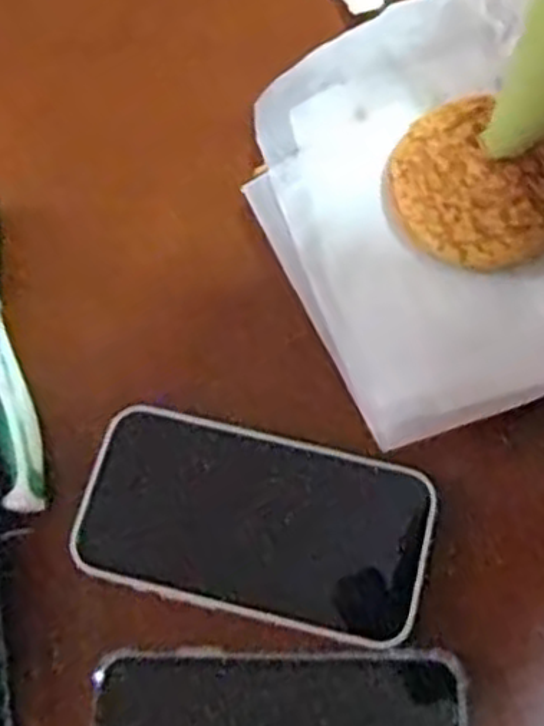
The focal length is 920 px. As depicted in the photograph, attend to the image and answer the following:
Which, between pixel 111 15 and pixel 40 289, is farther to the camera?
pixel 111 15

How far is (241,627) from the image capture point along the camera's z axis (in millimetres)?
414

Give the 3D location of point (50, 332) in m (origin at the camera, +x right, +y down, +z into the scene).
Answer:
(-0.108, -0.018, 0.474)

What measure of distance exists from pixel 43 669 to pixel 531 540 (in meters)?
0.212

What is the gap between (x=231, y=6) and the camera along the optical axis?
1.707 feet

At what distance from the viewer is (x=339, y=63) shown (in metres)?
0.445

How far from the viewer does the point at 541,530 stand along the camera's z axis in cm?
40.9

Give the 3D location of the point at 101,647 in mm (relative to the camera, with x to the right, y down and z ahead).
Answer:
(-69, 116, 419)

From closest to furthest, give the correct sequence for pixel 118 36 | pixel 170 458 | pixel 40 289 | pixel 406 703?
1. pixel 406 703
2. pixel 170 458
3. pixel 40 289
4. pixel 118 36

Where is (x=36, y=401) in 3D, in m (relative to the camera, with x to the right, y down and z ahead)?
(-0.110, 0.015, 0.457)

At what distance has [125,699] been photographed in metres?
0.410

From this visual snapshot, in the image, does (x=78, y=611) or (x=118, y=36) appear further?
(x=118, y=36)

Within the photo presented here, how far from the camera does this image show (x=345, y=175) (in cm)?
42.5

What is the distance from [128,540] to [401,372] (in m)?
0.141

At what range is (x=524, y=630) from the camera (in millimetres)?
397

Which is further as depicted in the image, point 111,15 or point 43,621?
point 111,15

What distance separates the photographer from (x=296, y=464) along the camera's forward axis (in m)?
0.426

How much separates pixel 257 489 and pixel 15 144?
243mm

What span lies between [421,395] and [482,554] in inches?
3.07

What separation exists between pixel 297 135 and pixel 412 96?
5.9cm

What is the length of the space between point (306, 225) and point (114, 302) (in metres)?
0.115

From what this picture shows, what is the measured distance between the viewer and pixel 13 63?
53.7cm

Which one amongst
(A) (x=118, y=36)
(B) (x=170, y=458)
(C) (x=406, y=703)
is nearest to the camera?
(C) (x=406, y=703)
